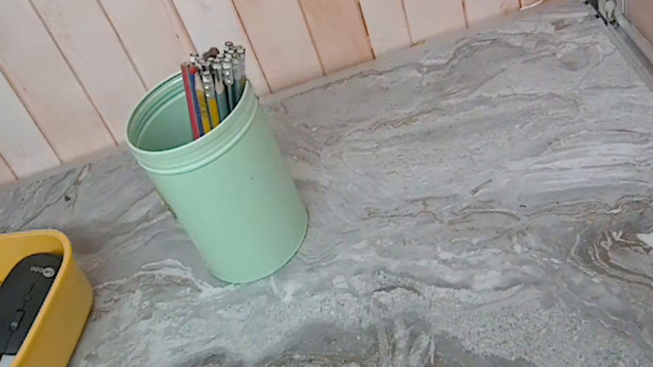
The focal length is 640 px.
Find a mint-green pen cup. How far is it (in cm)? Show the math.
Pixel: (221, 180)
Edge pixels: (165, 81), (287, 262)
Span in the image = sqrt((287 - 165)**2 + (262 - 81)**2) = 218 px
Real span ~ 18.6 cm
Depth = focal length * real span / span in the image = 640 * 18.6 / 218 = 54.6 cm
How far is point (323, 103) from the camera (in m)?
0.756
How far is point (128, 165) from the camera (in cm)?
78.0
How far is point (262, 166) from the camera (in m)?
0.541
